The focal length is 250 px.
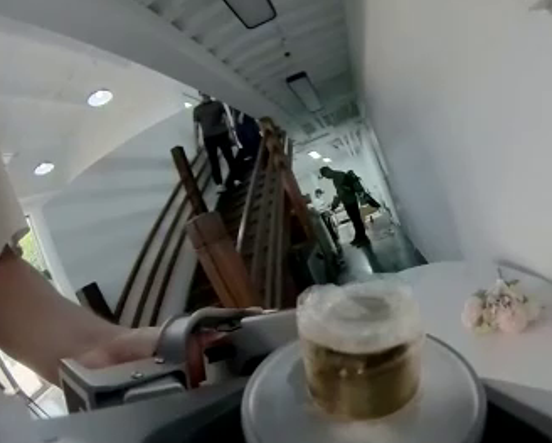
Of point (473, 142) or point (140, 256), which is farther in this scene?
point (140, 256)

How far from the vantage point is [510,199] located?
458 mm

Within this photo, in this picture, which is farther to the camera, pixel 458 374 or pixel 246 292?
pixel 246 292

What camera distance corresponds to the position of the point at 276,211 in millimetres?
2557

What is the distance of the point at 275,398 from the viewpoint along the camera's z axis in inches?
3.00

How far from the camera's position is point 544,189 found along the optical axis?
314 mm

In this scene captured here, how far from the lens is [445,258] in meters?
1.417

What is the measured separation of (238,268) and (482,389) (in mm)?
1406

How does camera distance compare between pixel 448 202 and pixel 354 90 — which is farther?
pixel 354 90

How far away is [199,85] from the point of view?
2.024m

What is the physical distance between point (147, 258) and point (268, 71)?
7.178 feet

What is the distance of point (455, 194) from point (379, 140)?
78.75 inches

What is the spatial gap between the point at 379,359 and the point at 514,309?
470 millimetres

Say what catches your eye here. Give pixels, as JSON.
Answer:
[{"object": "clear cap", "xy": [359, 314]}]

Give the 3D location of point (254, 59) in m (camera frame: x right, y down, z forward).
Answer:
(-0.266, -1.462, 2.258)

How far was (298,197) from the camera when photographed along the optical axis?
3.153m

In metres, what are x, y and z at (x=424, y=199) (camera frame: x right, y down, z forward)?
(0.962, -0.168, 1.484)

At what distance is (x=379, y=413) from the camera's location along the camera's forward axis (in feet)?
0.193
